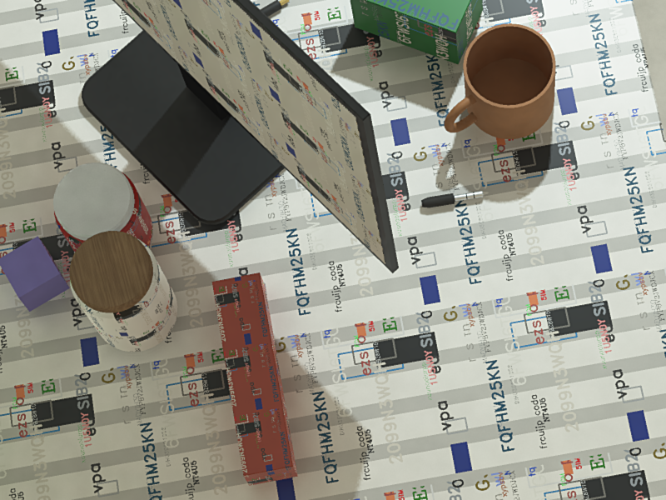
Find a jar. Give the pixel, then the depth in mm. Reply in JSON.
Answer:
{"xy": [99, 205], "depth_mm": 1952}

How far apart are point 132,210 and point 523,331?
40.4cm

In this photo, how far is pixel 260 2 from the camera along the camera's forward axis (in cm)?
212.4

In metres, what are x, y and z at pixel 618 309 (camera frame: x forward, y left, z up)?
(1.980, -0.282, -0.059)

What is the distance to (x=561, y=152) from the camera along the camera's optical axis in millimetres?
2039

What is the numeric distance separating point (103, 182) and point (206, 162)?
14.0cm

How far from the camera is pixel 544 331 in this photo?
1.980 meters

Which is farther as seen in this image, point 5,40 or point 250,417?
point 5,40

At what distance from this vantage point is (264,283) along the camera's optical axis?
2.014 metres

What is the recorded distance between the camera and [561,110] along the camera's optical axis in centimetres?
205.4

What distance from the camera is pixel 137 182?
6.792 feet

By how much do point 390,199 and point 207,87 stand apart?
231 millimetres

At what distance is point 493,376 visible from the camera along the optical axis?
77.53 inches

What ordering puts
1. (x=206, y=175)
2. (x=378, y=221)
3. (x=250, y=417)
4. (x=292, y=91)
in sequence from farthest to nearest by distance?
(x=206, y=175), (x=250, y=417), (x=378, y=221), (x=292, y=91)

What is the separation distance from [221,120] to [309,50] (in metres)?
0.121

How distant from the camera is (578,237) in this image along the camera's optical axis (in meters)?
2.008

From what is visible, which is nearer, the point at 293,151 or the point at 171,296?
the point at 293,151

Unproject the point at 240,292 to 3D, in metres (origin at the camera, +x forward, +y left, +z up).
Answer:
(1.974, 0.092, -0.042)

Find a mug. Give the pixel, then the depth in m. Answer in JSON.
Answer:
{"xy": [506, 82], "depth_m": 2.065}
